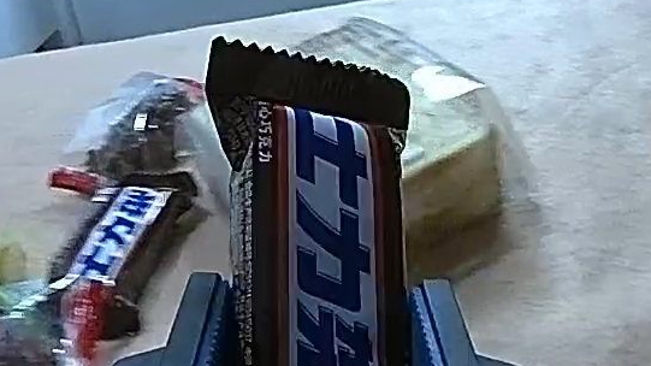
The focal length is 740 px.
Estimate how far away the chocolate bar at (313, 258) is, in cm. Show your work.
True size ≈ 2.7 cm
Edges: (234, 262), (403, 255)
Apparent size = √((403 − 234)² + (262 − 255)²) = 169 px
Distance from the camera = focal length × true size ÷ apparent size = 740 × 2.7 ÷ 169 = 11.8 cm
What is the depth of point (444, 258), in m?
0.223
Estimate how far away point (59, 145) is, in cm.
36.0
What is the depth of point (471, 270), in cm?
21.6
